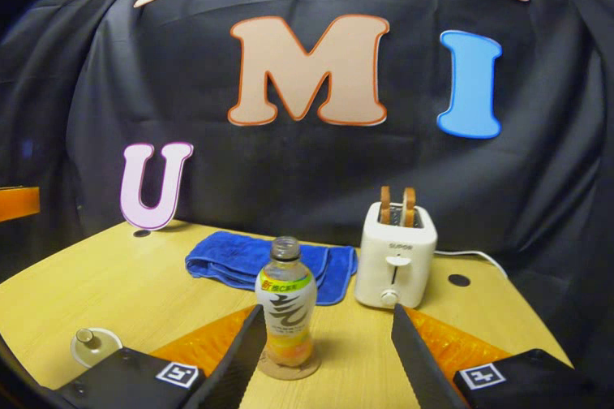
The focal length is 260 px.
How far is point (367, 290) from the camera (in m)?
0.42
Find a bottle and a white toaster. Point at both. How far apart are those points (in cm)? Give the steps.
Bottle: at (286, 286), depth: about 22.2 cm
White toaster: at (397, 247), depth: about 38.7 cm
Difference in the image plane: about 14.0 cm
Depth difference = 38.7 - 22.2 = 16.5 cm
Total distance = sqrt(difference in the image plane^2 + depth difference^2) = sqrt(14.0^2 + 16.5^2) = 21.6 cm
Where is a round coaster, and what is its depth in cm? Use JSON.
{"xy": [286, 372], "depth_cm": 26.3}
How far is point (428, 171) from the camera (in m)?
0.58
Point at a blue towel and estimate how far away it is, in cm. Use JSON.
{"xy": [228, 257], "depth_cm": 50.8}
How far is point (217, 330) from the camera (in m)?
0.10
